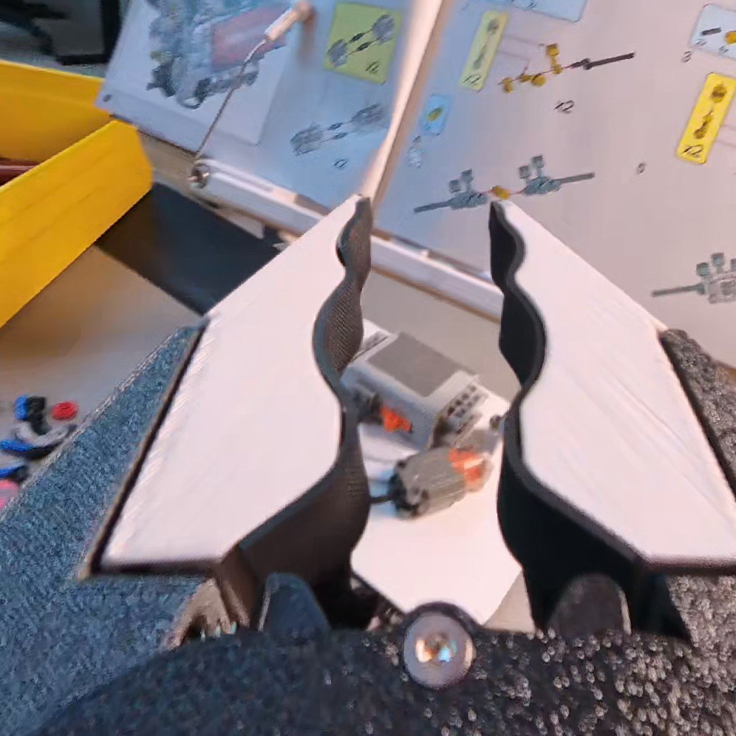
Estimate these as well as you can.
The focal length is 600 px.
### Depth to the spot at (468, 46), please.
That's 22.2 cm.

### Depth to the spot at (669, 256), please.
That's 20.8 cm.

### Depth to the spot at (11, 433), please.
That's 36.9 cm.

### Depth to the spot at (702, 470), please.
That's 7.1 cm.

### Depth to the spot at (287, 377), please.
That's 8.9 cm.

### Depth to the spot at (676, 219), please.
That's 20.4 cm.

